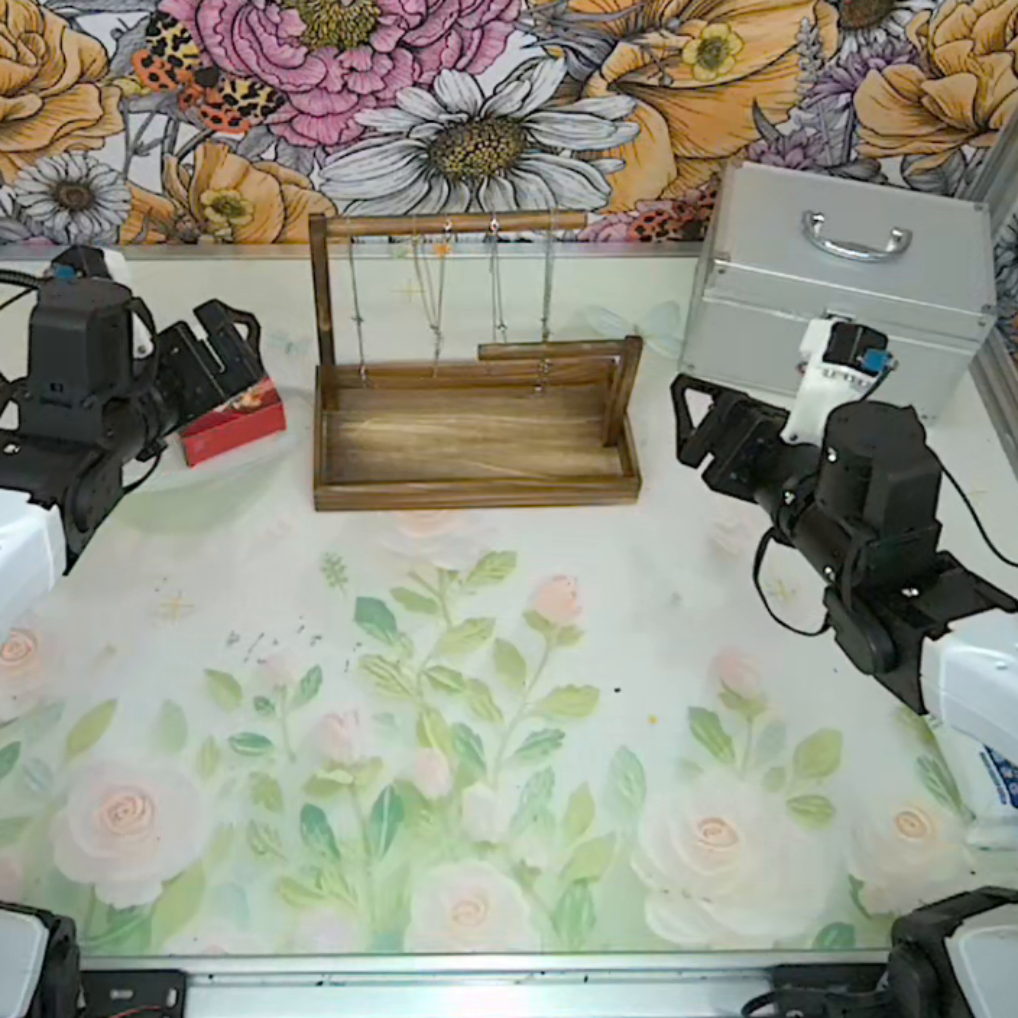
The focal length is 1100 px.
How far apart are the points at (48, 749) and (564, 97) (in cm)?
76.8
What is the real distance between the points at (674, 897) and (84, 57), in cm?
90.6
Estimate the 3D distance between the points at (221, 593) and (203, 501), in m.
0.102
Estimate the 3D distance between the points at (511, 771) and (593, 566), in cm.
20.5
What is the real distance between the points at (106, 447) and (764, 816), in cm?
58.8
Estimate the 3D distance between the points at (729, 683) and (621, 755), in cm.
11.4
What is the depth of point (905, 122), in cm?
115.3
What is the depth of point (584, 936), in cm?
79.9
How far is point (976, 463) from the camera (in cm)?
107.9
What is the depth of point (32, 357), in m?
0.643
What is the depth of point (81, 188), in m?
1.212
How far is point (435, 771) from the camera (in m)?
0.876
